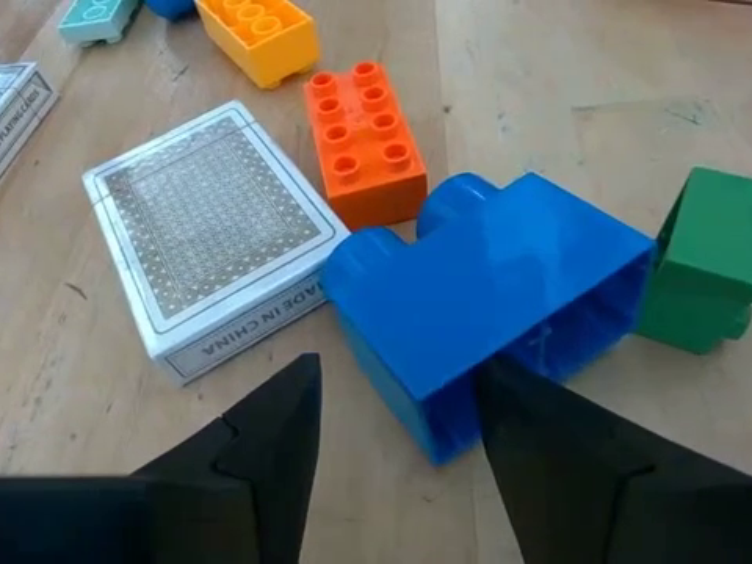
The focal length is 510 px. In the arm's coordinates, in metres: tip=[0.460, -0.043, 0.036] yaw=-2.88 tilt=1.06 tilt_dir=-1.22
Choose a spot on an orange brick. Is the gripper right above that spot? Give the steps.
Orange brick: at (365, 121)
Going straight down, the gripper lands at: (396, 370)
Gap right in the image ~ -0.005 m
Gap up in the image ~ 0.098 m
Image right, in the arm's axes = (cos(yaw), sin(yaw)) = (cos(-2.88), sin(-2.88)) = (-0.966, -0.259)
Image up, in the arm's axes = (-sin(yaw), cos(yaw)) = (0.259, -0.966)
Move = gap right * image right + gap up * image up = -0.005 * (-0.966, -0.259) + 0.098 * (0.259, -0.966) = (0.030, -0.093) m
Target = tip + move = (0.460, -0.043) + (0.030, -0.093) = (0.490, -0.136) m
Distance to move = sqrt(0.030**2 + (-0.093)**2) = 0.098 m
Lined up (within 0.02 m)? 0.098 >= 0.02, so no
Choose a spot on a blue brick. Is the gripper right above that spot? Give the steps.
Blue brick: at (502, 314)
Going straight down, the gripper lands at: (396, 370)
Gap right in the image ~ 0.024 m
Gap up in the image ~ 0.009 m
Image right, in the arm's axes = (cos(yaw), sin(yaw)) = (cos(-2.88), sin(-2.88)) = (-0.966, -0.259)
Image up, in the arm's axes = (-sin(yaw), cos(yaw)) = (0.259, -0.966)
Move = gap right * image right + gap up * image up = 0.024 * (-0.966, -0.259) + 0.009 * (0.259, -0.966) = (-0.021, -0.015) m
Target = tip + move = (0.460, -0.043) + (-0.021, -0.015) = (0.439, -0.058) m
Distance to move = sqrt((-0.021)**2 + (-0.015)**2) = 0.026 m
Lined up (within 0.02 m)? 0.026 >= 0.02, so no
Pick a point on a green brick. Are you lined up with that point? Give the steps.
Green brick: at (721, 257)
Going straight down, the gripper lands at: (396, 370)
Gap right in the image ~ 0.073 m
Gap up in the image ~ 0.019 m
Image right, in the arm's axes = (cos(yaw), sin(yaw)) = (cos(-2.88), sin(-2.88)) = (-0.966, -0.259)
Image up, in the arm's axes = (-sin(yaw), cos(yaw)) = (0.259, -0.966)
Move = gap right * image right + gap up * image up = 0.073 * (-0.966, -0.259) + 0.019 * (0.259, -0.966) = (-0.066, -0.037) m
Target = tip + move = (0.460, -0.043) + (-0.066, -0.037) = (0.394, -0.080) m
Distance to move = sqrt((-0.066)**2 + (-0.037)**2) = 0.076 m
Lined up (within 0.02 m)? 0.076 >= 0.02, so no
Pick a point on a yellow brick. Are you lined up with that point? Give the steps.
Yellow brick: at (254, 36)
Going straight down, the gripper lands at: (396, 370)
Gap right in the image ~ -0.053 m
Gap up in the image ~ 0.175 m
Image right, in the arm's axes = (cos(yaw), sin(yaw)) = (cos(-2.88), sin(-2.88)) = (-0.966, -0.259)
Image up, in the arm's axes = (-sin(yaw), cos(yaw)) = (0.259, -0.966)
Move = gap right * image right + gap up * image up = -0.053 * (-0.966, -0.259) + 0.175 * (0.259, -0.966) = (0.097, -0.155) m
Target = tip + move = (0.460, -0.043) + (0.097, -0.155) = (0.557, -0.198) m
Distance to move = sqrt(0.097**2 + (-0.155)**2) = 0.183 m
Lined up (within 0.02 m)? 0.183 >= 0.02, so no
